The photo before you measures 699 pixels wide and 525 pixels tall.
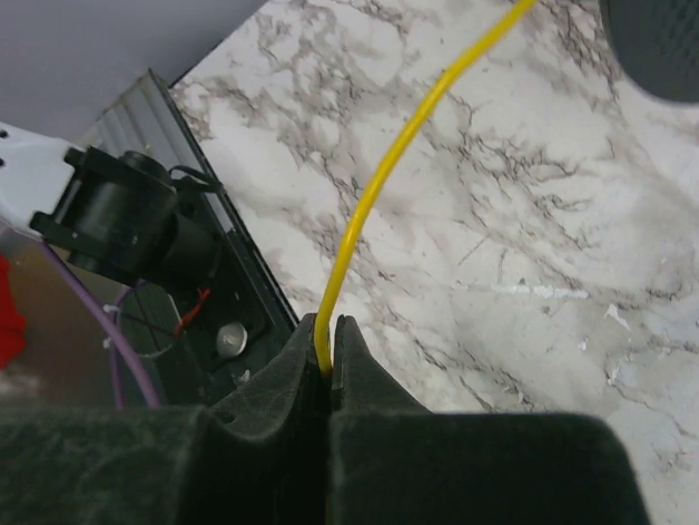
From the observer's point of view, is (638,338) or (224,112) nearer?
(638,338)

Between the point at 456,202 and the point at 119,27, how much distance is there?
43.4 cm

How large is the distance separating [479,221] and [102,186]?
0.849ft

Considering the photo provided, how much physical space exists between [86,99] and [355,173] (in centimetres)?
37.7

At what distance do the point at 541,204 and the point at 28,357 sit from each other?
20.28 inches

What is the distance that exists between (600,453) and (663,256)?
0.32 meters

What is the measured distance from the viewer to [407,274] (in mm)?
359

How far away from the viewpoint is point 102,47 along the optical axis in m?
0.54

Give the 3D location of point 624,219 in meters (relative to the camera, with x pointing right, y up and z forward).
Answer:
(0.178, 0.028, 0.310)

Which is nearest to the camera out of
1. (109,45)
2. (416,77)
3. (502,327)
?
(502,327)

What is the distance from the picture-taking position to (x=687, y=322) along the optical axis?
0.906 feet

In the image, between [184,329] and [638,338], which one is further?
[184,329]

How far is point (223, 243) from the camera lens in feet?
1.43

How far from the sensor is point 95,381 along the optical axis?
44.7cm

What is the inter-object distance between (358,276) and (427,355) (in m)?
0.08

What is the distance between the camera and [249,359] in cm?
38.7

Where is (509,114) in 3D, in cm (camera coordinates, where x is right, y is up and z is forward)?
(12.3, 11.4, 37.0)

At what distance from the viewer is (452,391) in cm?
31.7

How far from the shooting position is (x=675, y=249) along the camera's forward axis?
0.29m

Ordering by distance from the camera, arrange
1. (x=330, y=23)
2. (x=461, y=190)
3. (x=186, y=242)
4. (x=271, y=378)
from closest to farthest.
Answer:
1. (x=271, y=378)
2. (x=461, y=190)
3. (x=186, y=242)
4. (x=330, y=23)

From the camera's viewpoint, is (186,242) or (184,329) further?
(184,329)

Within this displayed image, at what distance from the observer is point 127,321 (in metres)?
0.46

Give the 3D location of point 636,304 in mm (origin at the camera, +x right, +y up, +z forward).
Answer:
(174, -26, 290)
